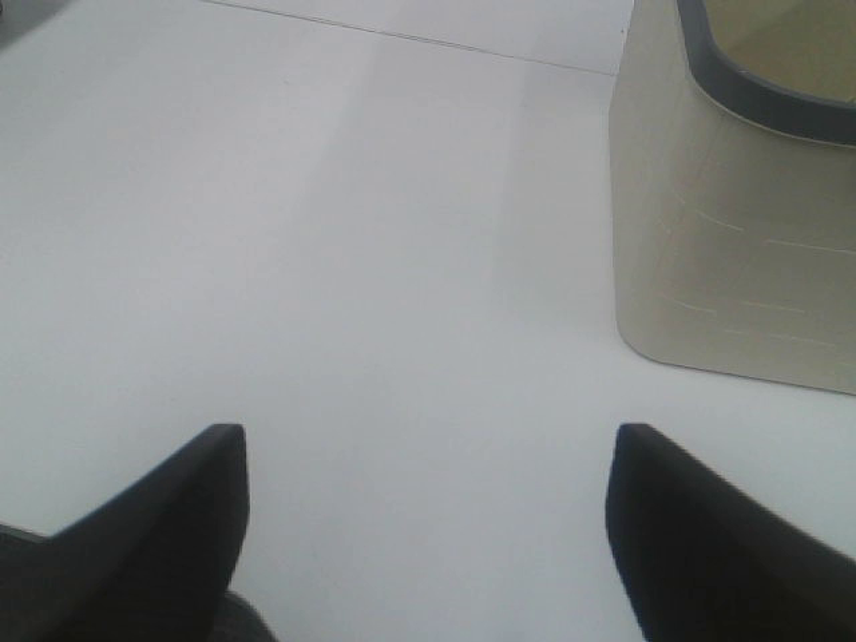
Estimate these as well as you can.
The TCP must translate sideways to align with the beige bin at <728, 226>, by 6.1 in right.
The approach-axis offset between the TCP and the beige bin at <728, 226> is 8.9 in.
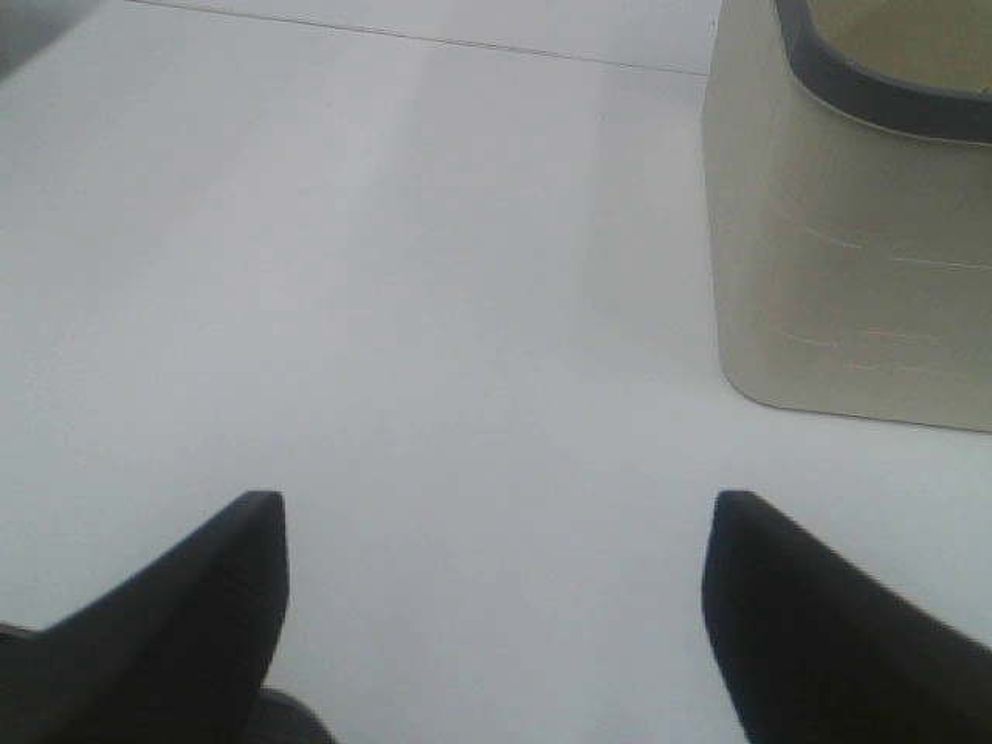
The TCP must translate sideways to align with the beige bin at <851, 281>, by 6.5 in right.
The approach-axis offset between the TCP and the beige bin at <851, 281> is 9.2 in.
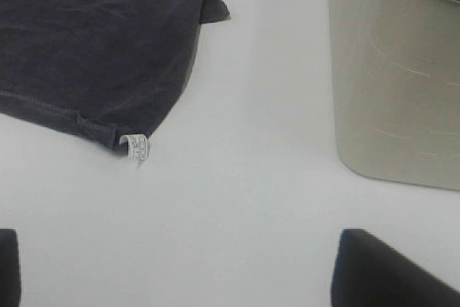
The TCP must translate sideways to align with the tag, by 1.1 in left.
The approach-axis offset between the TCP and the tag is 12.0 in.
